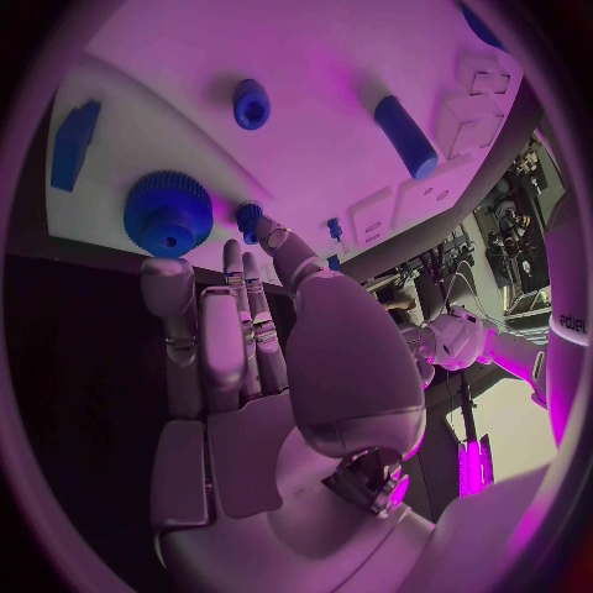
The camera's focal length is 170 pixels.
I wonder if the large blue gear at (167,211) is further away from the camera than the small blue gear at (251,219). No
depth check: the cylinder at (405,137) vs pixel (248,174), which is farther Pixel (248,174)
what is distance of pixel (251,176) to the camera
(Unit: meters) 0.097 meters
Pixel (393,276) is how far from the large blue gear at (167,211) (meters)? 1.716 meters
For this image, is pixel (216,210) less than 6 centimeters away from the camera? No
